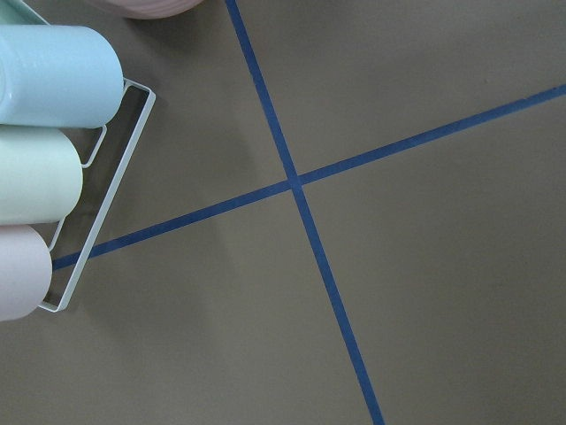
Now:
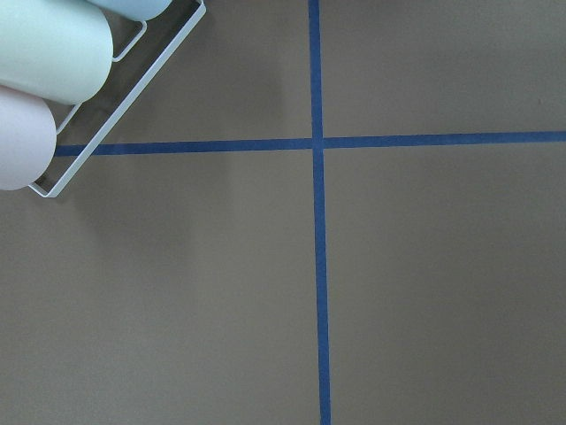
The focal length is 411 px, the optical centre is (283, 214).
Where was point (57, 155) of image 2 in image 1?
[57, 268]
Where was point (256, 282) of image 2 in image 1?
[277, 330]
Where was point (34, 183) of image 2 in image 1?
[43, 302]
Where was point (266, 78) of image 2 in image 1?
[229, 138]
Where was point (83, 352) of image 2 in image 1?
out of view
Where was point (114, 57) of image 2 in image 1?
[84, 164]
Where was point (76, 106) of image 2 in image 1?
[61, 221]
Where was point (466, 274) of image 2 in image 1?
[474, 261]
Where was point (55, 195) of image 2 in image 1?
[64, 306]
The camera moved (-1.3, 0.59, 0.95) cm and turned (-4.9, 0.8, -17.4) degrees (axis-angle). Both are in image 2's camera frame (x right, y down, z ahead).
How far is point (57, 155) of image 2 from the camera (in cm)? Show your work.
Same point in image 1: (57, 268)
Lens distortion: small
Without the rotation = (57, 268) rotated by (4.9, -0.8, 17.4) degrees = (49, 162)
Disparity in x = 49 - 57 = -8 px, too small to triangulate
Estimated depth ≈ 38.1 cm
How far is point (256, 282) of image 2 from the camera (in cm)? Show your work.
Same point in image 1: (277, 330)
Lens distortion: small
Without the rotation = (277, 330) rotated by (4.9, -0.8, 17.4) degrees = (243, 286)
Disparity in x = 243 - 256 = -13 px
Pixels from centre = 243 - 283 = -40 px
Depth = (focal length × move right - pixels from centre × move ahead) / disparity = (411 × (-1.3) - (-40) × 0.95) / (-13) = (-534.3 - (-38)) / (-13) = -496.3 / (-13) = 38.2 cm
